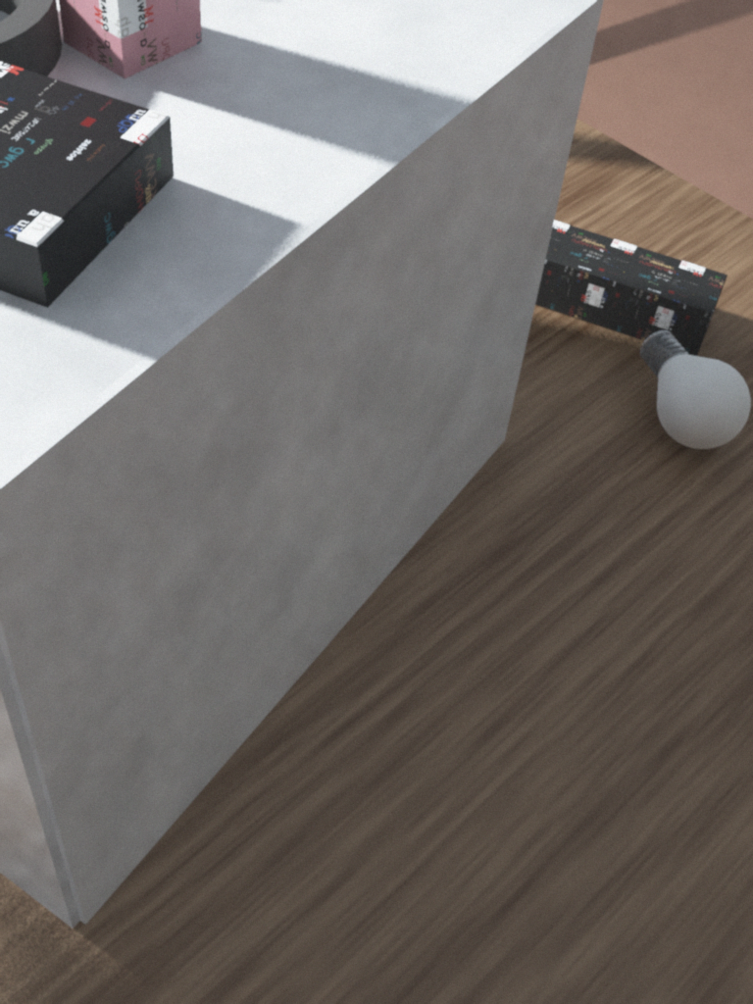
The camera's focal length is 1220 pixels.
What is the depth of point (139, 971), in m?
0.566
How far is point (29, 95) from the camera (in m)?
0.435
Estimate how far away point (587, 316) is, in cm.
88.1
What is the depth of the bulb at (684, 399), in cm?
76.1
